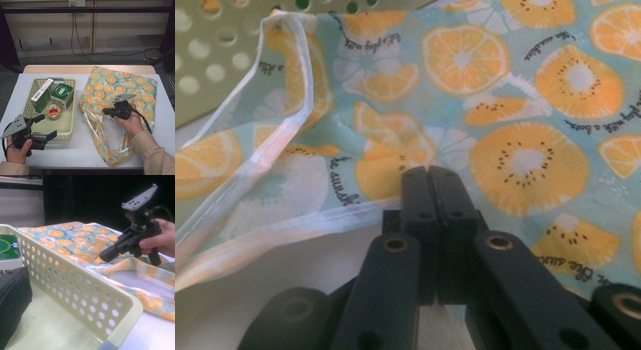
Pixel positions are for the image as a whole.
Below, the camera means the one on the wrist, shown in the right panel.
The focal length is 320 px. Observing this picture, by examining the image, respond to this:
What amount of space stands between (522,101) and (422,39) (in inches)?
2.44

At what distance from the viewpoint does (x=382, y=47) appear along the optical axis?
6.61 inches

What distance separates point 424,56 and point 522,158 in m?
0.079

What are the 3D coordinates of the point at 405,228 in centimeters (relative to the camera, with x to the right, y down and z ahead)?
(-0.1, 1.3, 8.0)

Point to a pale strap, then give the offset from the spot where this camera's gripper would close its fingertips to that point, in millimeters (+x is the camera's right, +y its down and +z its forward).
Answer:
(260,155), offset (-61, -16, 4)

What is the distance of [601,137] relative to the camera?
0.430 ft

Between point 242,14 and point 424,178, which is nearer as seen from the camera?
point 424,178

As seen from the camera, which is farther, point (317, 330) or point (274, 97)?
point (274, 97)

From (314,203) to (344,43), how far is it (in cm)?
9.3

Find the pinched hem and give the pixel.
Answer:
(393, 205)

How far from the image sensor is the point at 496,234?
0.075m

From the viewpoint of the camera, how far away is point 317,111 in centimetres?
14.6

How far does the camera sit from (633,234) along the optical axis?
96 mm

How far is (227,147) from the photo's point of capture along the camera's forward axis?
120 mm

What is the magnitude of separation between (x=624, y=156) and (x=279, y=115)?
5.48 inches

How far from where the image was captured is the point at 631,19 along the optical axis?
169mm

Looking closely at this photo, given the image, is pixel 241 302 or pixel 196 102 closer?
pixel 241 302

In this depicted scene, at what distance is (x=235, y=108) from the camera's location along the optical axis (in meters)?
0.139

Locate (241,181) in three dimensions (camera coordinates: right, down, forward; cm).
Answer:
(-6.0, 0.2, 11.2)
